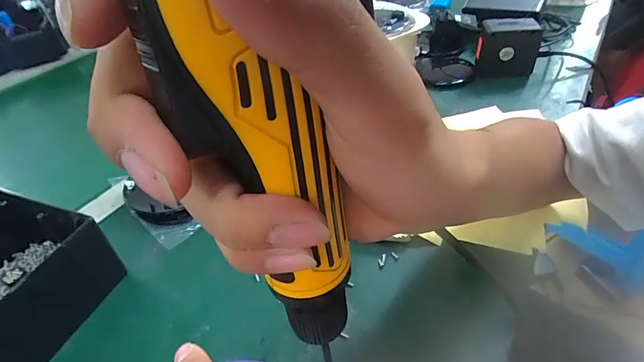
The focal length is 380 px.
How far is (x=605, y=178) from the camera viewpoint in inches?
10.82

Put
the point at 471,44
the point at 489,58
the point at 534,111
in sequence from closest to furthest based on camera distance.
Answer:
the point at 534,111 < the point at 489,58 < the point at 471,44

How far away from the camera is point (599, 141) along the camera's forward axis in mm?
275

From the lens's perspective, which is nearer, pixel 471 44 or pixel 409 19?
pixel 409 19

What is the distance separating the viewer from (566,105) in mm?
497

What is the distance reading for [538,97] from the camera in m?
0.511

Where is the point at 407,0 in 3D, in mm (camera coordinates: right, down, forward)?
(181, -382, 776)

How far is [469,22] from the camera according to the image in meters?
0.622

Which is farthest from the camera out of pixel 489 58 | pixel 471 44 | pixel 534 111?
pixel 471 44

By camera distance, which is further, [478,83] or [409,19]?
[478,83]

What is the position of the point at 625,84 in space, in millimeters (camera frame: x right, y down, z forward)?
(1004, -319, 1192)

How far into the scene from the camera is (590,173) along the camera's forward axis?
284mm

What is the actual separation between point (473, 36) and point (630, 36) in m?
0.901

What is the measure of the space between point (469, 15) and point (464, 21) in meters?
0.014

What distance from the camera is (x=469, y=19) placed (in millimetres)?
621

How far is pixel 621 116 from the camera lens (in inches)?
10.59

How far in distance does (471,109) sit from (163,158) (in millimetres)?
490

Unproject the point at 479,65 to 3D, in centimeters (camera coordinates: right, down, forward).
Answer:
(23.9, -17.5, 55.6)

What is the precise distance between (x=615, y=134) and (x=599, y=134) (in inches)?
0.45

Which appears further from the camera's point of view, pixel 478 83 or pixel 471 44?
pixel 471 44

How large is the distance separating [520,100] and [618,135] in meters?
0.272

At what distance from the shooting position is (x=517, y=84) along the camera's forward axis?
541 millimetres

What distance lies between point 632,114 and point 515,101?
0.260 m
